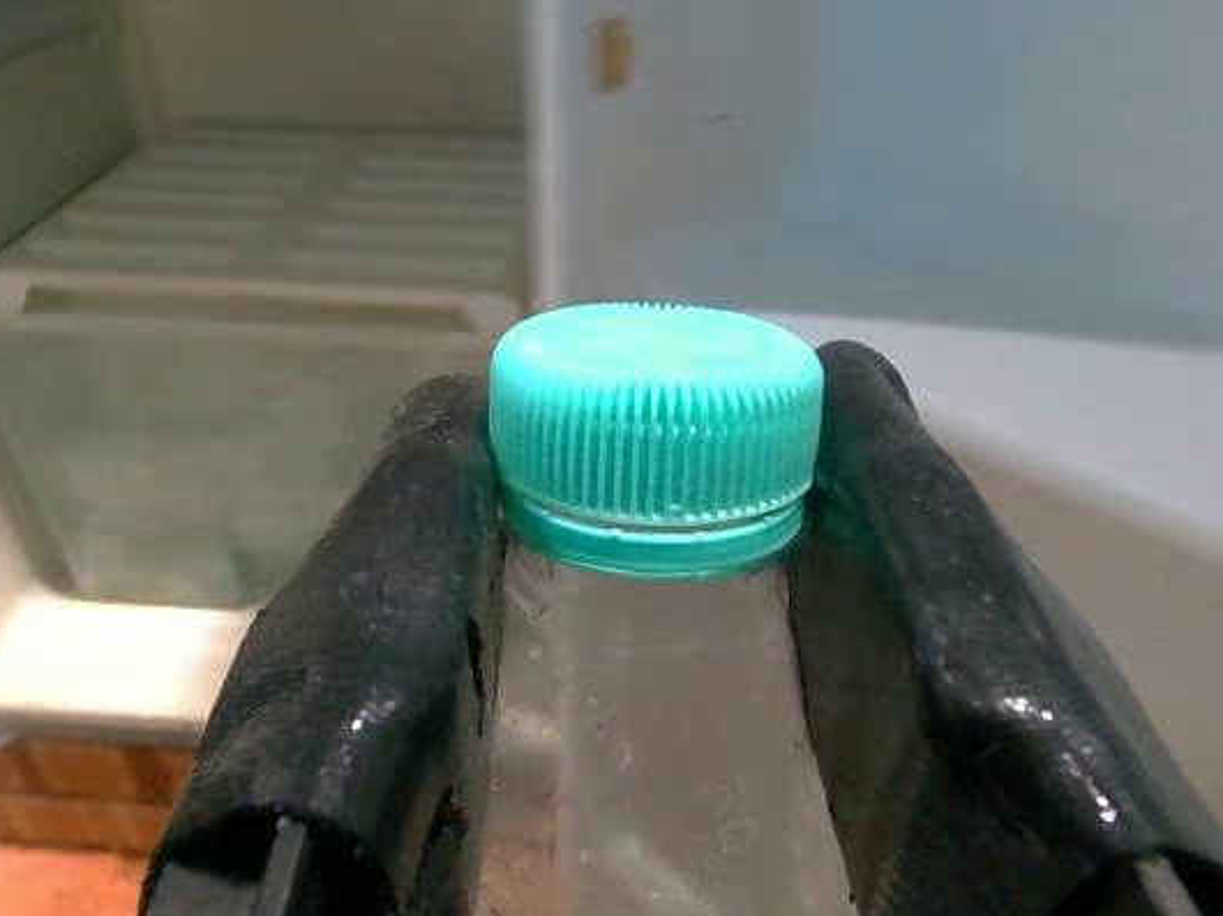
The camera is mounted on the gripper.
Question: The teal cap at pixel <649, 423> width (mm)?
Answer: 28 mm

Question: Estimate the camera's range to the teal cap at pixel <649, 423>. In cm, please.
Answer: 7 cm

